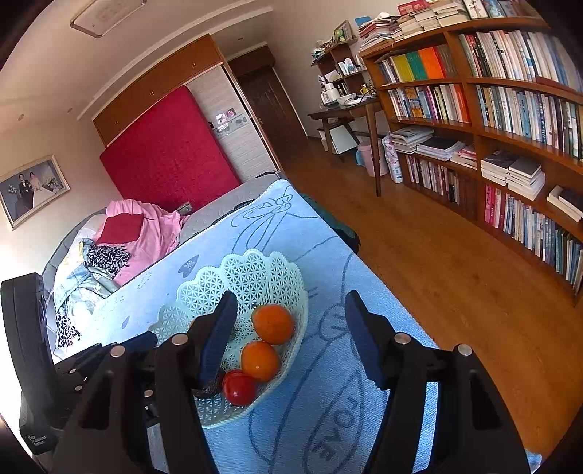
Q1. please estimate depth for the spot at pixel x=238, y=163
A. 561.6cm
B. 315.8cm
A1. B.

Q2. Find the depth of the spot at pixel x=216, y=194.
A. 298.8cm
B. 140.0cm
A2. A.

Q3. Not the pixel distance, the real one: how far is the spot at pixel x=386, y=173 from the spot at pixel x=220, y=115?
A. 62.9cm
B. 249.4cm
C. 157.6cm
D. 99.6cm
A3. B.

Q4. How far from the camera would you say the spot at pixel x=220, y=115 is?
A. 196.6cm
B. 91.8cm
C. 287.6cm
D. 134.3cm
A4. C.

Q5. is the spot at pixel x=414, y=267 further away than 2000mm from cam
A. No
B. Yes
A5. A.

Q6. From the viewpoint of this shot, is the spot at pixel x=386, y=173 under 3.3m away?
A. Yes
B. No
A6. A.

